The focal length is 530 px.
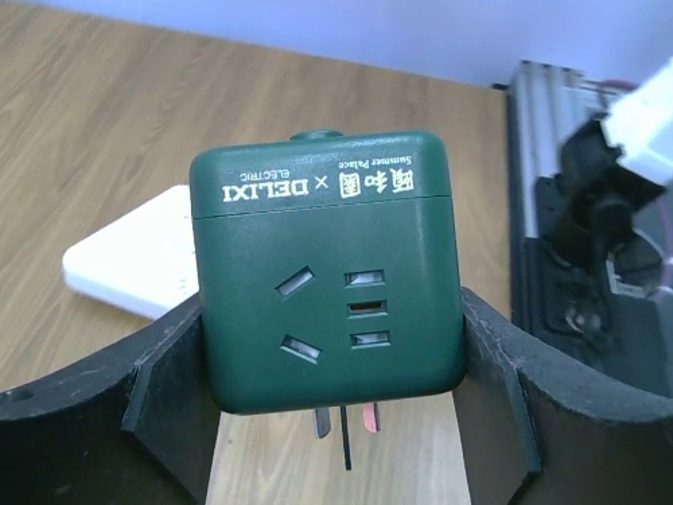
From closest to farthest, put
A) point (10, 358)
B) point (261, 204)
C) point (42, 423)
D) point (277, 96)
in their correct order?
point (42, 423) → point (261, 204) → point (10, 358) → point (277, 96)

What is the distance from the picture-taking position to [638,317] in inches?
19.27

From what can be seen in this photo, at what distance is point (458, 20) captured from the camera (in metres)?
0.68

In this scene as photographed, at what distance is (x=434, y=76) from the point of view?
74.8 centimetres

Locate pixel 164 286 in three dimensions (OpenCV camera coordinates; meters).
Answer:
(-0.140, 0.027, 0.437)

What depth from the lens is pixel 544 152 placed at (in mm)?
622

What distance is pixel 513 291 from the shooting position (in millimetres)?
503

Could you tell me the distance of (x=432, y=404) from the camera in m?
0.43

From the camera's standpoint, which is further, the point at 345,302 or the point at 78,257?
the point at 78,257

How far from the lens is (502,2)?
0.65m

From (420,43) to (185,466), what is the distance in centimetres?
70.6

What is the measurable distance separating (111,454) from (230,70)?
0.66 meters

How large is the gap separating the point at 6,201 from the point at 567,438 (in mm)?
582

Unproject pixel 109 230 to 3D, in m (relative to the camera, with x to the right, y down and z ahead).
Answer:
(-0.193, -0.019, 0.457)

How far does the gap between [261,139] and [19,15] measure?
1.318ft

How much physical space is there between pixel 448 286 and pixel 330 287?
0.03 m

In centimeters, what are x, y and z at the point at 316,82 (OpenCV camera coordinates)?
(-2.5, -22.0, 67.8)

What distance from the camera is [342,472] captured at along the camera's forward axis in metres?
0.40

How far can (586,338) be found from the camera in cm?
46.6

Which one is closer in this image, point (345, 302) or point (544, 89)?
point (345, 302)

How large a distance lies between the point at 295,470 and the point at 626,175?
0.34 meters

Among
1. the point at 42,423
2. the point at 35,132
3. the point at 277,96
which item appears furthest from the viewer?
the point at 277,96

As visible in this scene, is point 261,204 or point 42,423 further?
point 261,204
